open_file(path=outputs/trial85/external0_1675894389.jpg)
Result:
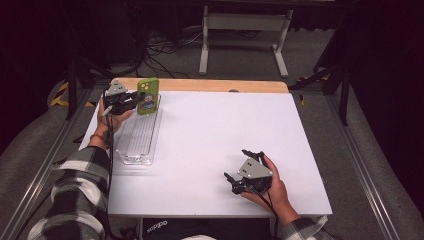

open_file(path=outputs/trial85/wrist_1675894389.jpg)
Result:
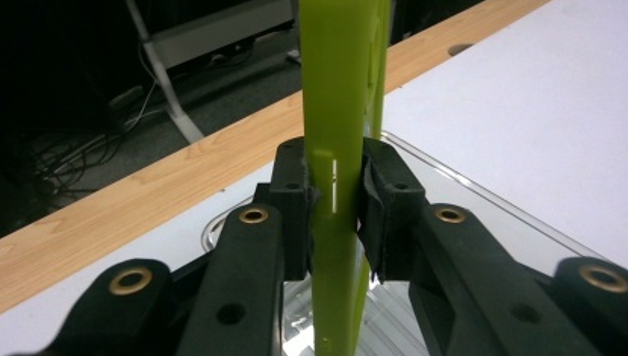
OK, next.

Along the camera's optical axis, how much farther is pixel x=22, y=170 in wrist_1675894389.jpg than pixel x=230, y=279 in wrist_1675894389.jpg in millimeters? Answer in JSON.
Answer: {"estimate_mm": 1234}
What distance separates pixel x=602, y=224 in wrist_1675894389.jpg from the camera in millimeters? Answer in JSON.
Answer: {"estimate_mm": 198}
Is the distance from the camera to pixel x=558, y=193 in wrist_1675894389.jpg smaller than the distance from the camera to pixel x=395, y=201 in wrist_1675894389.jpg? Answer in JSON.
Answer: {"estimate": false}
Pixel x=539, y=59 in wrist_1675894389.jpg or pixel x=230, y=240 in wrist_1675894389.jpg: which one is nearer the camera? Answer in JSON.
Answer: {"estimate": "pixel x=230, y=240 in wrist_1675894389.jpg"}
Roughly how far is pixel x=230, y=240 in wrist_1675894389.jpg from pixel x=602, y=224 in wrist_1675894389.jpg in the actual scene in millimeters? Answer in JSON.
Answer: {"estimate_mm": 232}
